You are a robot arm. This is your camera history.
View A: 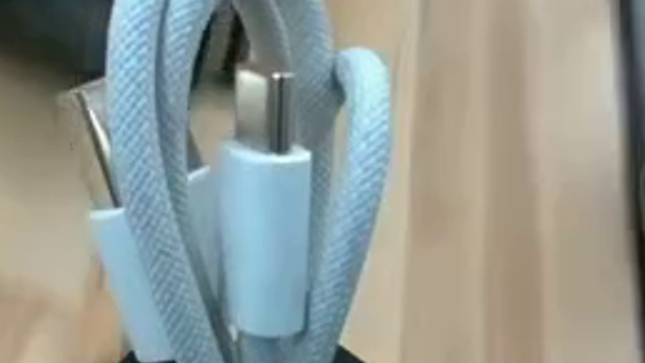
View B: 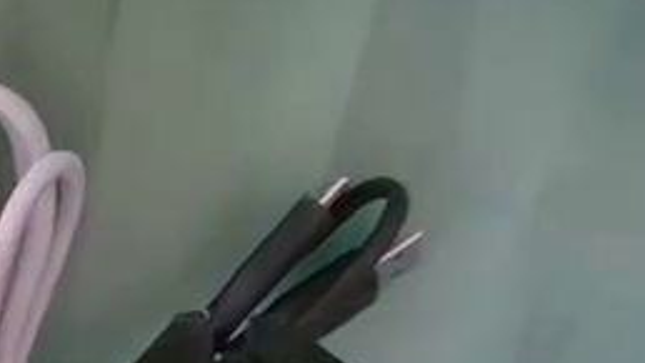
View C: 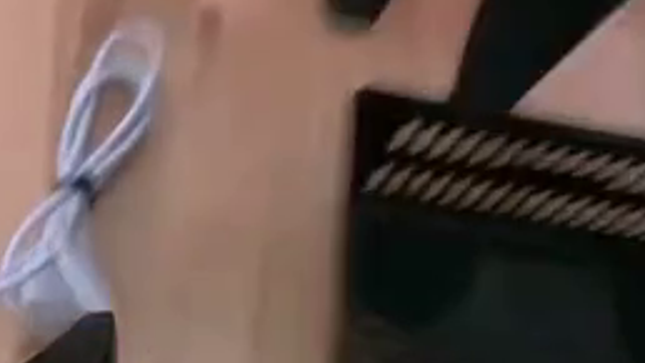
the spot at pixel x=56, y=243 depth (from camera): 24.3 centimetres
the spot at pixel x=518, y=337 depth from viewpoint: 29.5 centimetres
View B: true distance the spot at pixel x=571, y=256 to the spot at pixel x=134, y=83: 10.8 centimetres
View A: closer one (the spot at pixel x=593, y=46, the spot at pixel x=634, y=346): The spot at pixel x=634, y=346
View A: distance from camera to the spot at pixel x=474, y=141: 41.2 centimetres
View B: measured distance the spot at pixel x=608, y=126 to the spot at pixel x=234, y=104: 8.2 centimetres
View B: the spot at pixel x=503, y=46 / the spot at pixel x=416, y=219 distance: 3.9 centimetres
